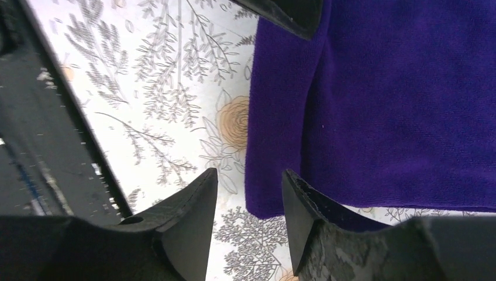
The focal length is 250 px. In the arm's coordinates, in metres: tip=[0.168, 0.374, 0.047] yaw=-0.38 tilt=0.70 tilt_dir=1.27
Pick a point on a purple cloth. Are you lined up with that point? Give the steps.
Purple cloth: at (372, 96)
Spot straight below the gripper: (252, 159)
Error right in the image ≈ 0.080 m
Error up in the image ≈ 0.045 m
Image right, in the arm's axes = (cos(yaw), sin(yaw)) = (cos(-0.38), sin(-0.38)) = (0.929, -0.371)
Image up, in the arm's axes = (-sin(yaw), cos(yaw)) = (0.371, 0.929)
Move = error right × image right + error up × image up = 0.080 × (0.929, -0.371) + 0.045 × (0.371, 0.929) = (0.091, 0.012) m
Goal = tip + move = (0.168, 0.374) + (0.091, 0.012) = (0.259, 0.386) m
Length of the move = √(0.091² + 0.012²) = 0.092 m
Lined up (within 0.02 m)? 0.092 ≥ 0.02, so no
